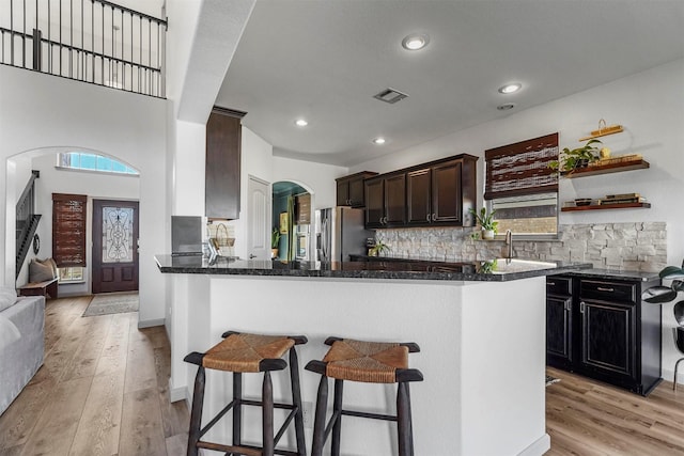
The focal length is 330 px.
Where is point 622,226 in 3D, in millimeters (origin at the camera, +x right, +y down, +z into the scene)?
(2587, -10, 3051)

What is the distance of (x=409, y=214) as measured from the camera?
485 cm

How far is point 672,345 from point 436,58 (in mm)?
3139

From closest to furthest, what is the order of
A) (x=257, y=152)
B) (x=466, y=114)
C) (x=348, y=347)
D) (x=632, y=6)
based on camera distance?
(x=348, y=347) < (x=632, y=6) < (x=466, y=114) < (x=257, y=152)

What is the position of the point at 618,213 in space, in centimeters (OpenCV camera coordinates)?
(258, -14, 309)

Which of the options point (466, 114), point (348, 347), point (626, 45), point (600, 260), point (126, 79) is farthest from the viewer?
point (126, 79)

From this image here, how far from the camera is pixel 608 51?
2.61 m

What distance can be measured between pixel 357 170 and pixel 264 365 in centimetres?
549

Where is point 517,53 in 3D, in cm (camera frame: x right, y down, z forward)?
(139, -138, 262)

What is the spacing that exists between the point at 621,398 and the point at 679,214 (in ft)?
5.21

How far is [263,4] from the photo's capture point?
211 centimetres

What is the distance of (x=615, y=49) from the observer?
2586 mm

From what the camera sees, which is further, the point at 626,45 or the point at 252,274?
the point at 626,45

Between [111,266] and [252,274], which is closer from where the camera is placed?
[252,274]

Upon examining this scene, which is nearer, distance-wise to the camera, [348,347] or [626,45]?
[348,347]

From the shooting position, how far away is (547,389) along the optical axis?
2.69 metres

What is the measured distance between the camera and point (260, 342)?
4.84 feet

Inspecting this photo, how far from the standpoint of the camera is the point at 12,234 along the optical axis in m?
3.86

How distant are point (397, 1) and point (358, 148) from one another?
332cm

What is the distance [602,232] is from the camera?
3176mm

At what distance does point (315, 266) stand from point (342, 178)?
4766 millimetres

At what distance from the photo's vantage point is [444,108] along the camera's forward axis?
3.76m

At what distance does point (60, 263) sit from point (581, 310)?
8.15m
